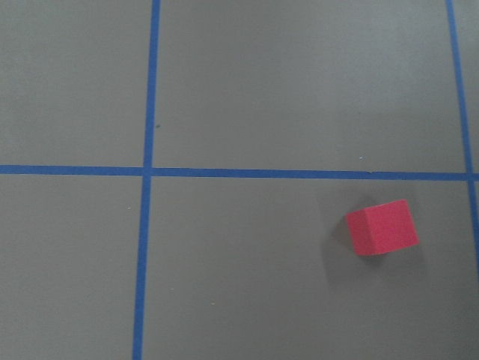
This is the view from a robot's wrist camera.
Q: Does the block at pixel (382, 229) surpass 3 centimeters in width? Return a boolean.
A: true
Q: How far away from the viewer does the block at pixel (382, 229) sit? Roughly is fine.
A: 36 centimeters
